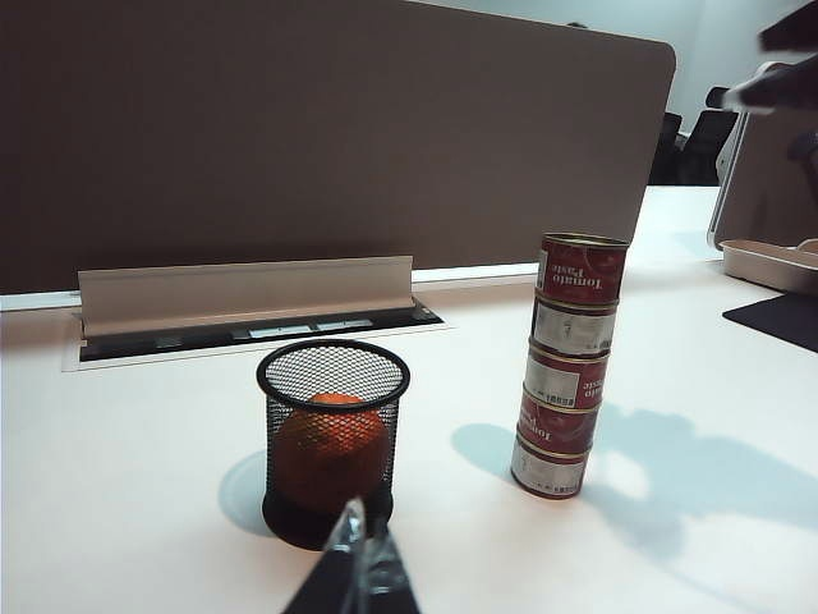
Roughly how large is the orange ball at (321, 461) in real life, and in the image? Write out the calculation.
Real size ≈ 6.7 cm
Edge pixels: (272, 461), (386, 461)
Size in pixels = 386 − 272 = 114 px
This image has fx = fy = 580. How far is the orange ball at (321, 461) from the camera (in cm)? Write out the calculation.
Distance from the camera = focal length × real size / size in pixels = 580 × 6.7 / 114 = 34.1 cm
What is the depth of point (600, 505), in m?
0.403
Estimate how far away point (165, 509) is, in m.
0.362
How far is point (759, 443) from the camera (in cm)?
50.1
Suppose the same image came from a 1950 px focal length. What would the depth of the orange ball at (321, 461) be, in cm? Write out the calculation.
Distance from the camera = focal length × real size / size in pixels = 1950 × 6.7 / 114 = 114.6 cm
